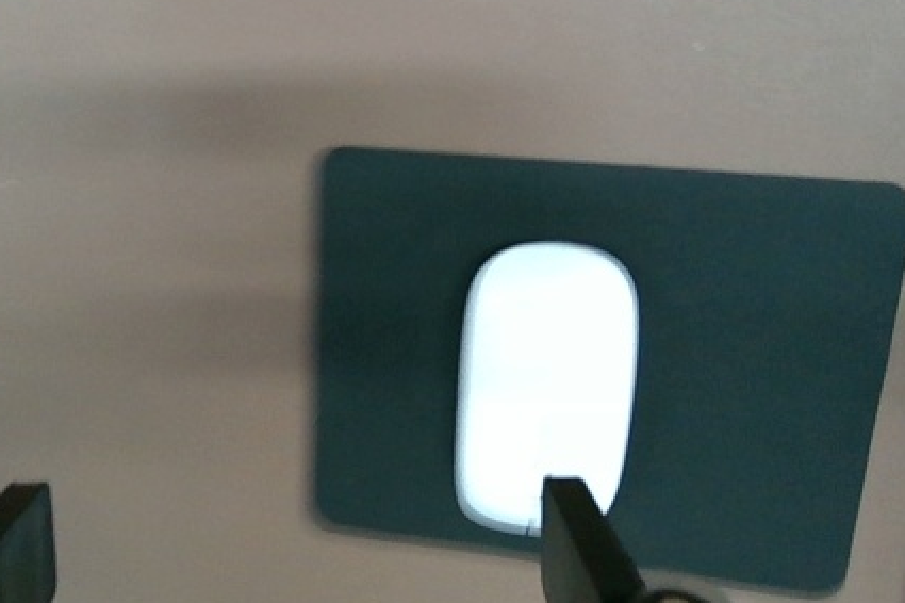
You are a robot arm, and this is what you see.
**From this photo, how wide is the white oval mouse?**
My estimate is 2.4 inches.

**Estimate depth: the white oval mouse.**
11.5 inches from the camera.

